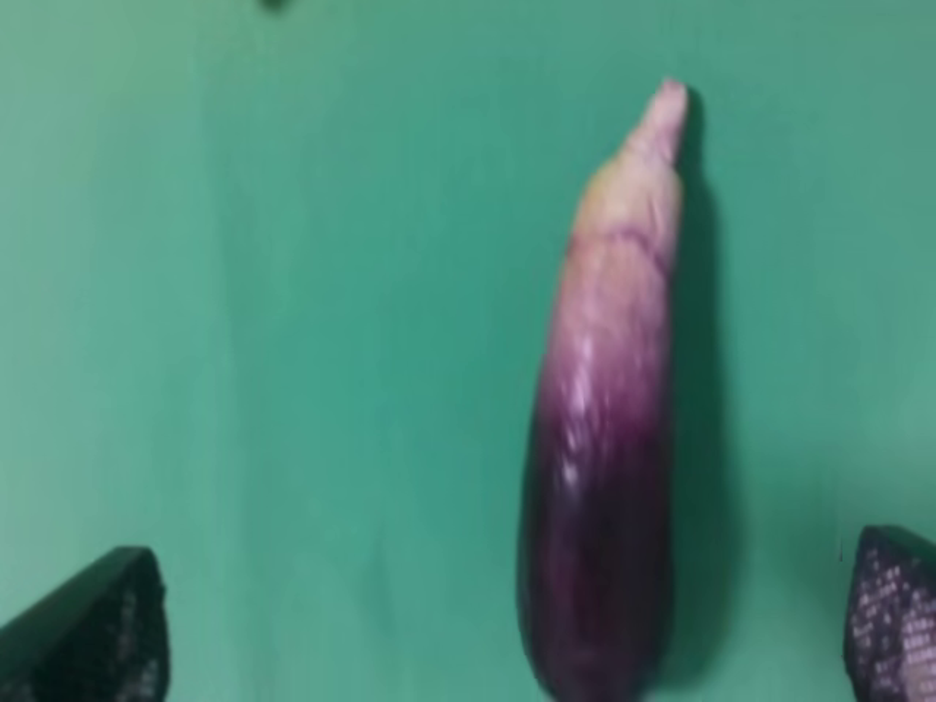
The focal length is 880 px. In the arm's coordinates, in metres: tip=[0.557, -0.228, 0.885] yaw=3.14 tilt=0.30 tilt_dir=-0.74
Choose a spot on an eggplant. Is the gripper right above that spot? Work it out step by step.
Eggplant: at (593, 555)
Going straight down, the gripper lands at: (572, 407)
Gap right in the image ≈ 0.006 m
Gap up in the image ≈ -0.037 m
Image right, in the arm's axes = (cos(yaw), sin(yaw)) = (cos(3.14), sin(3.14)) = (-1.000, 0.002)
Image up, in the arm's axes = (-sin(yaw), cos(yaw)) = (-0.002, -1.000)
Move = gap right · image right + gap up · image up = 0.006 · (-1.000, 0.002) + (-0.037) · (-0.002, -1.000) = (-0.006, 0.037) m
New position = tip + move = (0.557, -0.228) + (-0.006, 0.037) = (0.551, -0.191) m
Length of the move = √((-0.006)² + 0.037²) = 0.037 m
Lined up (within 0.02 m)? 0.037 ≥ 0.02, so no
